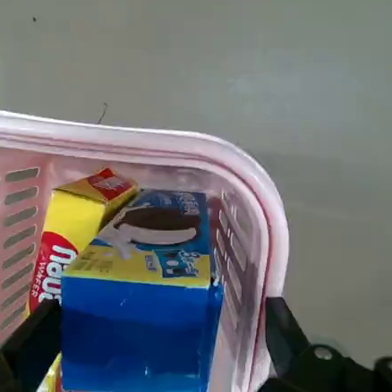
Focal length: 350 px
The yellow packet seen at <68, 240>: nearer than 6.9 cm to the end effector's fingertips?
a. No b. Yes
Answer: a
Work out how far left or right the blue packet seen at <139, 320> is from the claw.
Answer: 1.0 cm left
